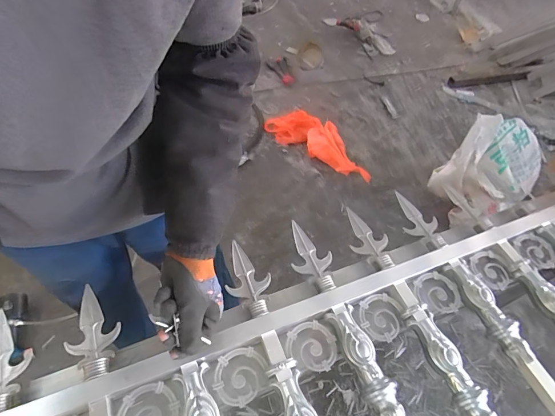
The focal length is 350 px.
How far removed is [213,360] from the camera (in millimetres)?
565

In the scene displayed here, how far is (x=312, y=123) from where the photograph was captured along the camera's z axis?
1.830 meters

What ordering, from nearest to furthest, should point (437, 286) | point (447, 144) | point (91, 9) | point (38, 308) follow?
point (91, 9)
point (437, 286)
point (38, 308)
point (447, 144)

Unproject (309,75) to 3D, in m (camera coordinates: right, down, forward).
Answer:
(0.199, -0.814, 2.130)

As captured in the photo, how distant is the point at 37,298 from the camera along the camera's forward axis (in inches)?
48.48

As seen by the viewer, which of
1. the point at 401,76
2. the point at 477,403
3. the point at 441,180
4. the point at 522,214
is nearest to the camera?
the point at 477,403

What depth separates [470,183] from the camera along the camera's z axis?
135.4 centimetres

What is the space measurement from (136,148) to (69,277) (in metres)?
0.331

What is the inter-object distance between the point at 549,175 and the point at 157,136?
198.4 cm

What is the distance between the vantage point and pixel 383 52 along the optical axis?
230.4cm

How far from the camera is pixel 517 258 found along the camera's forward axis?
70.9 cm

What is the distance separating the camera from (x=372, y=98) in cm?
203.6

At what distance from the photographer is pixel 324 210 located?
1.579m

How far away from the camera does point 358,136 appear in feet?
6.200

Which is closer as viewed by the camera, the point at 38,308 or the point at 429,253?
the point at 429,253

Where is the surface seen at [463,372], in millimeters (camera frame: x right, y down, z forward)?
(305, 270, 566)

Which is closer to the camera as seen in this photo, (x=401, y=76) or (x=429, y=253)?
(x=429, y=253)

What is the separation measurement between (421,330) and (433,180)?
41.60 inches

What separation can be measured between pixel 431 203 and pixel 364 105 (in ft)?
2.420

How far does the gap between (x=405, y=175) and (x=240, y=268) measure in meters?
1.296

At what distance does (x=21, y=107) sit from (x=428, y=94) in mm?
2237

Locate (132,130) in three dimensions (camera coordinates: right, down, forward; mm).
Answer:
(-175, -93, 417)

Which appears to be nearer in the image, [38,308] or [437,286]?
[437,286]
